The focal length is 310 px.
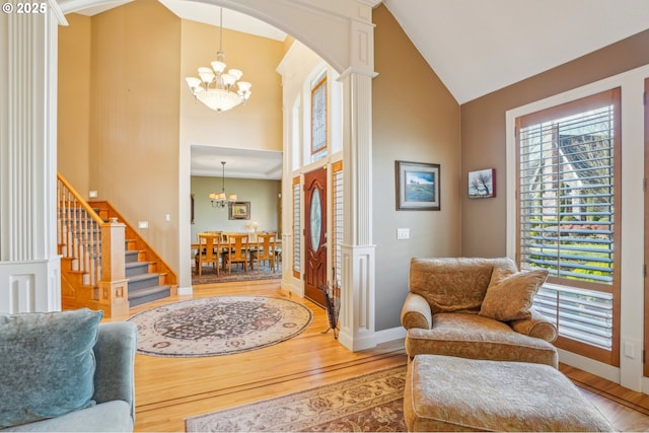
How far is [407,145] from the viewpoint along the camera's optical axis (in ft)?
11.0

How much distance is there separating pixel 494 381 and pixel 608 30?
2.72 metres

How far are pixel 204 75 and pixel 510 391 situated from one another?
4.70 metres

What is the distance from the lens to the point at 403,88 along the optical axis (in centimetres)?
335

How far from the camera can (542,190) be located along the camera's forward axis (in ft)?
9.40

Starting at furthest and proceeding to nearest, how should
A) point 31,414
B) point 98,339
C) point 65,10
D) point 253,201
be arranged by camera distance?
point 253,201 > point 65,10 > point 98,339 > point 31,414

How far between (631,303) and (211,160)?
309 inches

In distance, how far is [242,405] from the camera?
2156 millimetres

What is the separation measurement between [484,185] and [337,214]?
175 cm

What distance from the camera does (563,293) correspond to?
271 cm

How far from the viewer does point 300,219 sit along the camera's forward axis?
534cm

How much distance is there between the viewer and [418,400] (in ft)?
4.58

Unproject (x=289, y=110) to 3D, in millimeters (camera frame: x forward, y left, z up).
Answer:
(5609, 629, 1915)

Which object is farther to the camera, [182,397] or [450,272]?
[450,272]

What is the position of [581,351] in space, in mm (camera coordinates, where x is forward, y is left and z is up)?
(2623, -2162, -1134)

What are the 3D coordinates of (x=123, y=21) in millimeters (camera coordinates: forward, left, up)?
(5609, 3620, 3502)

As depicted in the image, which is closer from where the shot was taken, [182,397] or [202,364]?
[182,397]

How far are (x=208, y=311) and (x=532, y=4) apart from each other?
191 inches

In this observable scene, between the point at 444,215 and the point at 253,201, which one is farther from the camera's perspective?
the point at 253,201

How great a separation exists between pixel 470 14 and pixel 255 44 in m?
4.48

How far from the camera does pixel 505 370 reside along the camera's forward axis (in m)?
1.62

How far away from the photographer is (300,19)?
9.46 feet

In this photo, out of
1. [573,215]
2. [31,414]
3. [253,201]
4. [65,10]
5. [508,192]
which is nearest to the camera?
[31,414]
